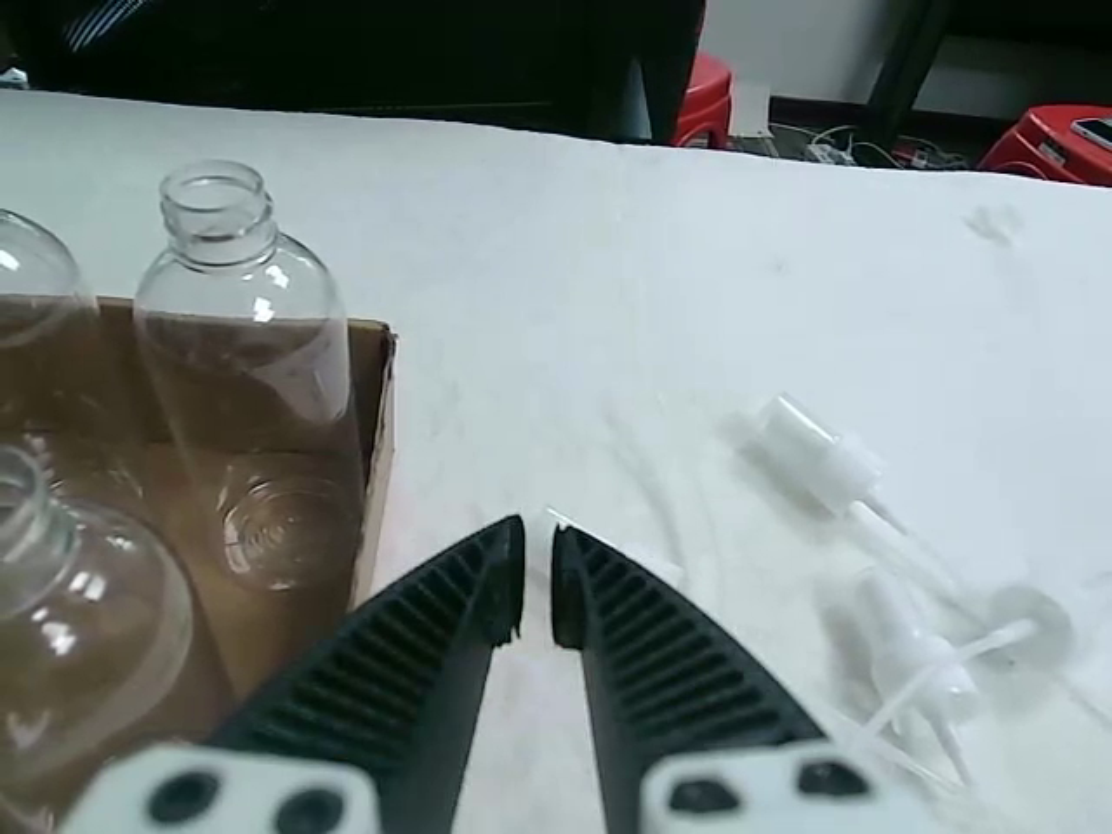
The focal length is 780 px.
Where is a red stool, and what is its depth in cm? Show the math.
Location: (708, 103)
Endpoints: (701, 135), (708, 55)
Apparent span = √((708 − 701)² + (135 − 55)²) = 80 px
True span ≈ 13.6 cm
Depth = focal length × true span ÷ apparent span = 780 × 13.6 ÷ 80 = 132.6 cm
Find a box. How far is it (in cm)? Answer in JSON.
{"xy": [261, 626], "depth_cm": 20.3}
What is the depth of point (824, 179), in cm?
40.5
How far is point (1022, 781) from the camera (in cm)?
19.9
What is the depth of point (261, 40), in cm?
50.5
